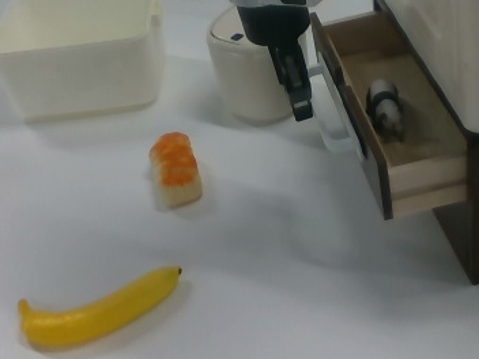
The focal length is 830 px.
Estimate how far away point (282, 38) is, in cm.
87.2
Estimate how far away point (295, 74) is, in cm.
88.5
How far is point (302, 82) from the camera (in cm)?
88.0
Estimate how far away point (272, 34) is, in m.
0.869
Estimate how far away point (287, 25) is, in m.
0.867
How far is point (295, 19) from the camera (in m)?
0.868
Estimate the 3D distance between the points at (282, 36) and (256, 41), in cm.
3.1
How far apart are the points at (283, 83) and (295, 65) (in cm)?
4.8
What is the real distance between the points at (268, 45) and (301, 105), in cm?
10.8
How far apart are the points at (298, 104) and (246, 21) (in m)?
0.133
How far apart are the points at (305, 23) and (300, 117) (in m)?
0.131
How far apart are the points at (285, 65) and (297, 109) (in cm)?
8.6
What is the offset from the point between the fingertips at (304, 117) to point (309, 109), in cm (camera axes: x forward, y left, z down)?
-1.3, -0.6, -1.0
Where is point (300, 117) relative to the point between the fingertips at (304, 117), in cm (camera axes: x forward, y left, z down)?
-1.8, 0.5, -0.1
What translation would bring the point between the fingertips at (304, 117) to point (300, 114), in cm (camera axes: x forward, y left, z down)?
-2.0, 0.5, -0.4
